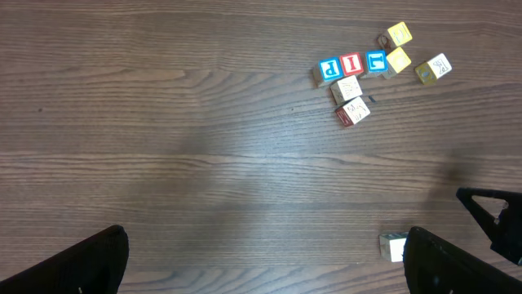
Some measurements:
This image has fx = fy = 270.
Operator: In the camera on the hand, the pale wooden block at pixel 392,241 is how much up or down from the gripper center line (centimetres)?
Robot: down 20.8 cm
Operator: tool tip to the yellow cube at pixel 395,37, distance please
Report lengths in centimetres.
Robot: about 40.6 cm
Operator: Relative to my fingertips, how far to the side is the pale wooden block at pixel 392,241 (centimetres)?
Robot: right 18.4 cm
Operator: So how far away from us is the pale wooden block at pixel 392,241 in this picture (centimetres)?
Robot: about 37.0 cm
